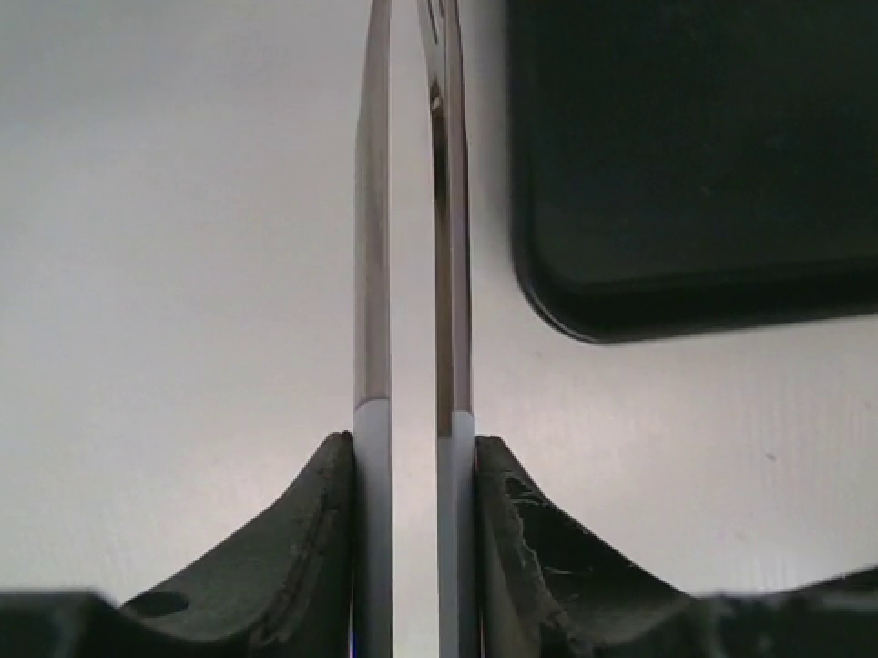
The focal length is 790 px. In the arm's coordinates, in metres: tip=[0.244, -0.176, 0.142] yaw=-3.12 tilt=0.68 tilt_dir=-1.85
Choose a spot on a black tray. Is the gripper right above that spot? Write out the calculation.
Black tray: at (806, 148)
Where the gripper would land: (334, 321)
Gap right in the image ≈ 0.183 m
Gap up in the image ≈ 0.059 m
Image right, in the arm's axes = (cos(yaw), sin(yaw)) = (cos(-3.12), sin(-3.12)) = (-1.000, -0.022)
Image up, in the arm's axes = (-sin(yaw), cos(yaw)) = (0.022, -1.000)
Move = gap right × image right + gap up × image up = 0.183 × (-1.000, -0.022) + 0.059 × (0.022, -1.000) = (-0.182, -0.063) m
Goal = tip + move = (0.244, -0.176) + (-0.182, -0.063) = (0.062, -0.239) m
Distance to move = √((-0.182)² + (-0.063)²) = 0.193 m
Lined up (within 0.02 m)? 0.193 ≥ 0.02, so no
